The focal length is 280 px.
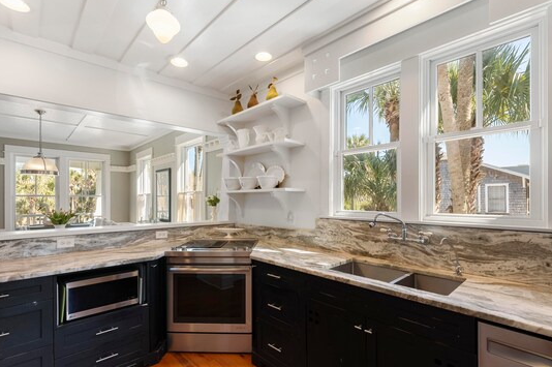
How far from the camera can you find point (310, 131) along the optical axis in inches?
110

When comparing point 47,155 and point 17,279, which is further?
point 47,155

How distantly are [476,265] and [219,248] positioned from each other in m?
1.90

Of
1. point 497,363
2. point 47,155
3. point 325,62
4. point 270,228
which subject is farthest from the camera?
point 47,155

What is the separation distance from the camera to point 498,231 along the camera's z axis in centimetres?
163

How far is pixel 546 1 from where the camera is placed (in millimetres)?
1491

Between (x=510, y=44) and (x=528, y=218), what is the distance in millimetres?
1071

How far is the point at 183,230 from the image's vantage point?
126 inches

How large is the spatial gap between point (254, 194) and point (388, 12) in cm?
215

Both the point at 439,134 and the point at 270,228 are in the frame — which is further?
the point at 270,228

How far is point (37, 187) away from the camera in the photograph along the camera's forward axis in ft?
18.1

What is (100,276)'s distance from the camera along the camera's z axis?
6.85 ft

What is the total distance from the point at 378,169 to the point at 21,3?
2.84 m

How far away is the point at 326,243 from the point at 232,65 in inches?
79.2

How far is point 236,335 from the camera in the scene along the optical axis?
2433 mm

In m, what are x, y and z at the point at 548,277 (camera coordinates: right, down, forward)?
(1.43, 0.49, 1.46)

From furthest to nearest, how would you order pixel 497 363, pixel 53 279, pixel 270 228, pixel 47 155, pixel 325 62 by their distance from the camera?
pixel 47 155 → pixel 270 228 → pixel 325 62 → pixel 53 279 → pixel 497 363

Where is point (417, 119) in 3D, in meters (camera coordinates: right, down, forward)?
(1.02, -0.46, 2.06)

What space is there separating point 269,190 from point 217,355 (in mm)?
1534

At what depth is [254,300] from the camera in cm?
235

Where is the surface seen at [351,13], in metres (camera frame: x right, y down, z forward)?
(0.59, -1.30, 2.21)

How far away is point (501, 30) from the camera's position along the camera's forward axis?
5.72 ft

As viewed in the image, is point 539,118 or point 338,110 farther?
point 338,110
